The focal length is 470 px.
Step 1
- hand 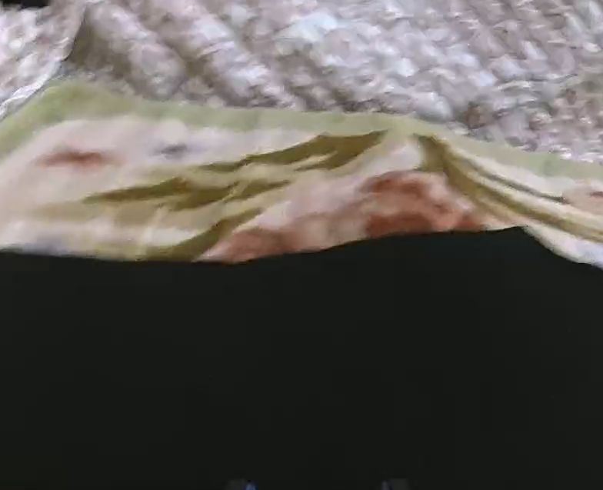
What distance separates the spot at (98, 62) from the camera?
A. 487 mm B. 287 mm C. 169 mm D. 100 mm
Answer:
A. 487 mm
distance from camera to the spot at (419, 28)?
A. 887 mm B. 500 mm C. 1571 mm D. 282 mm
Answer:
B. 500 mm
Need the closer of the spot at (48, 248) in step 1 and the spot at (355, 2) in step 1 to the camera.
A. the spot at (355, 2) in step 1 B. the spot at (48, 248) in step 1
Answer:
B. the spot at (48, 248) in step 1
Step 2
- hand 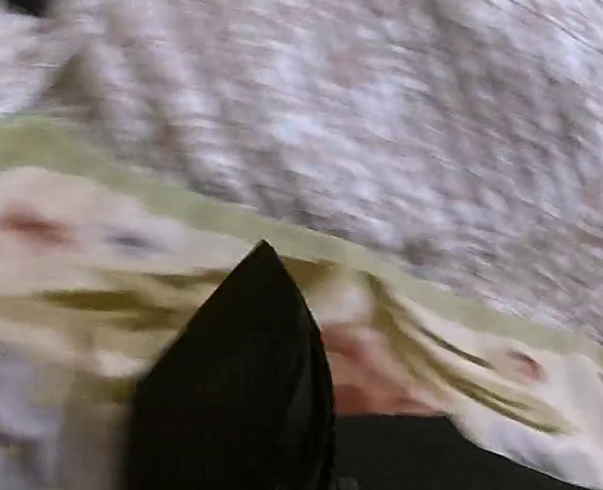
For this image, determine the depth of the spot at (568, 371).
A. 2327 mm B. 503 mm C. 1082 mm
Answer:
B. 503 mm
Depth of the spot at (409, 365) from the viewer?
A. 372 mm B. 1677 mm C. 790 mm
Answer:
A. 372 mm
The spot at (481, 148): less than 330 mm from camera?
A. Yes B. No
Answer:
B. No
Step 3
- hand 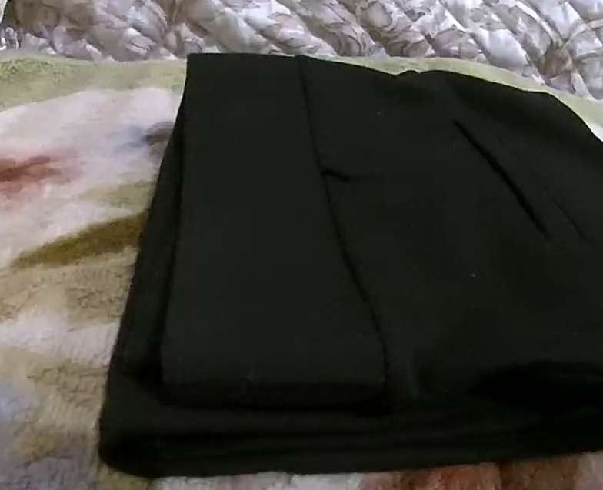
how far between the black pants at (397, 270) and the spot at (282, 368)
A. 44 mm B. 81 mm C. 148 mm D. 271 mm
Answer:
A. 44 mm
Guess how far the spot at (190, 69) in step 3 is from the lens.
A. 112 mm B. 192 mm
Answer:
B. 192 mm
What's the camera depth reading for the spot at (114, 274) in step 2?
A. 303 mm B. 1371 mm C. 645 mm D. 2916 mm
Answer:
A. 303 mm
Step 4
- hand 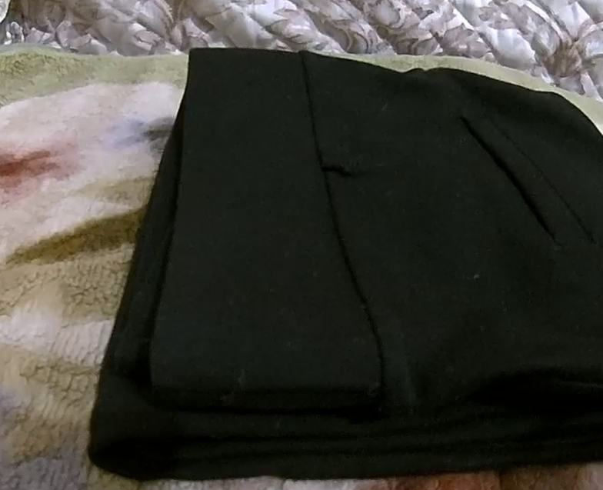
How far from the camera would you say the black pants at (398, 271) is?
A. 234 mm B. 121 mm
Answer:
B. 121 mm
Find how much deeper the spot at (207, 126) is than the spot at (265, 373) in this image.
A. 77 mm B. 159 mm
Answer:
A. 77 mm
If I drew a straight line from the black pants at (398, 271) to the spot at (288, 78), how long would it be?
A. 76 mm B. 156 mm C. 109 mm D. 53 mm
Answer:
C. 109 mm
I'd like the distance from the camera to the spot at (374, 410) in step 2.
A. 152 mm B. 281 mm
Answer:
B. 281 mm
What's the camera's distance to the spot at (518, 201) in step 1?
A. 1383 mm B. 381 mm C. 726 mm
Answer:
B. 381 mm
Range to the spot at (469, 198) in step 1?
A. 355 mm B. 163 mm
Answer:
A. 355 mm
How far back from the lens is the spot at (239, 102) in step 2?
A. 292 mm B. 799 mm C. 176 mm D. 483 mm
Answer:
D. 483 mm
